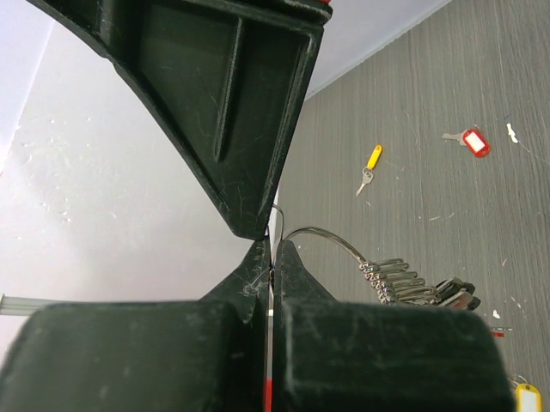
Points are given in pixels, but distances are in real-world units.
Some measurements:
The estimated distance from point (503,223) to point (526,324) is 121 mm.
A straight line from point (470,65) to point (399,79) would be 135 mm long.
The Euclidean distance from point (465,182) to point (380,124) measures 216 mm.
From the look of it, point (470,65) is 509 mm from the camera.
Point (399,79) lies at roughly 624 mm from the camera.
